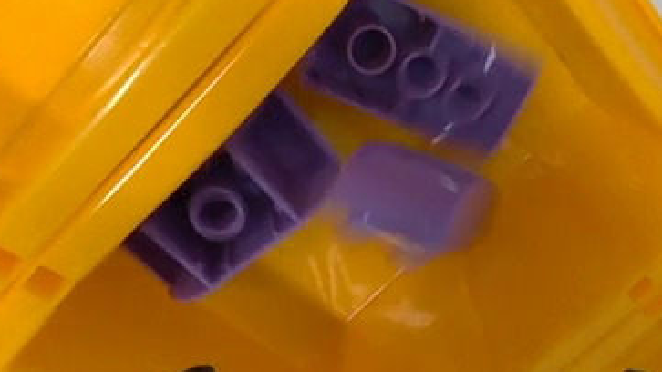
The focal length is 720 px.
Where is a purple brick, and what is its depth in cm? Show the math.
Pixel: (394, 59)
Edges: (394, 121), (442, 18)
Size in the image = √((442 - 394)² + (121 - 18)²) = 114 px
Physical size ≈ 3.1 cm
Distance = focal length × physical size / size in the image = 720 × 3.1 / 114 = 19.6 cm
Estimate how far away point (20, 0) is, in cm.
18.1
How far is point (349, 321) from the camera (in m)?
0.262
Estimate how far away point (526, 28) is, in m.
0.217
